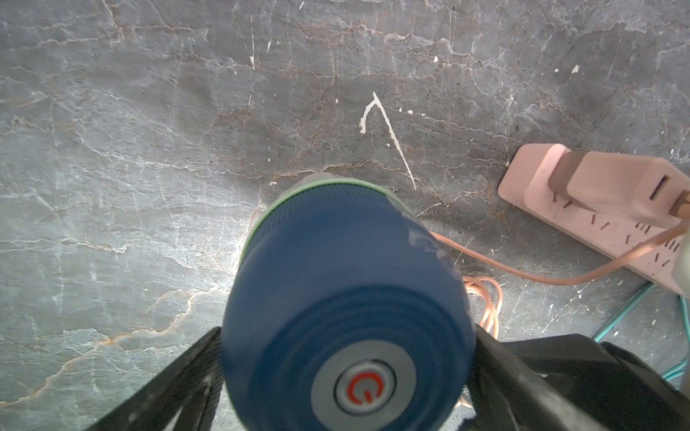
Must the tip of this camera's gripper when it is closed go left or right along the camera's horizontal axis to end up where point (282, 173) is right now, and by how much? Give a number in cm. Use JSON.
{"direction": "left", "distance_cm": 4.1}

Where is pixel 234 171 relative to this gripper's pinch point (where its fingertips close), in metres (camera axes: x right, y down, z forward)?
(-0.070, -0.071, 0.059)

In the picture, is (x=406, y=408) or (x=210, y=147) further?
(x=210, y=147)

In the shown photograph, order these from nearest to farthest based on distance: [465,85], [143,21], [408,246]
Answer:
1. [408,246]
2. [143,21]
3. [465,85]

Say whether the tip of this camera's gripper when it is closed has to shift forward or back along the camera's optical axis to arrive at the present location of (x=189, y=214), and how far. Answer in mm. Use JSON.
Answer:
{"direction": "forward", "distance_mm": 60}

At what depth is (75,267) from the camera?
0.499 feet

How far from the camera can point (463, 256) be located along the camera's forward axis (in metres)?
0.200

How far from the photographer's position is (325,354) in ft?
0.205

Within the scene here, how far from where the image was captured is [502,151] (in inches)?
7.21

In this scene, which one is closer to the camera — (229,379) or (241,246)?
(229,379)

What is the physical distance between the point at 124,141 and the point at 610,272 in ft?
1.334

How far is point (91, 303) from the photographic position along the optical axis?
15.9 cm

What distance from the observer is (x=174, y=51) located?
0.134 m

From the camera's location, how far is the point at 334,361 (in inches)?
2.50

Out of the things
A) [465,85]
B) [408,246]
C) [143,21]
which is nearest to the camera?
[408,246]

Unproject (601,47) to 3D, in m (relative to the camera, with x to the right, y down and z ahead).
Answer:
(0.190, -0.110, 0.177)

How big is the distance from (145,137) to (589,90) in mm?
311

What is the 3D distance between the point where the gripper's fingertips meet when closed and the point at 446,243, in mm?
131

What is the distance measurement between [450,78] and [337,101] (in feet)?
0.259

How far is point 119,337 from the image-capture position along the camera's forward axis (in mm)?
168

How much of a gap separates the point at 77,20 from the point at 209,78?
0.065 meters

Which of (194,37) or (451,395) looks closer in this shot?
(451,395)

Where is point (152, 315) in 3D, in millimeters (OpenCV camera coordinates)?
(-133, 71, 168)

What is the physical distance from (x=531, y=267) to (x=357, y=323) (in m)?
0.227

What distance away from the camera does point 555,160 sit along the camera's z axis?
6.30 inches

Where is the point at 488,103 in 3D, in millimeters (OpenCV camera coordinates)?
(103, -69, 172)

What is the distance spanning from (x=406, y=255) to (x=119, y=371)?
0.232m
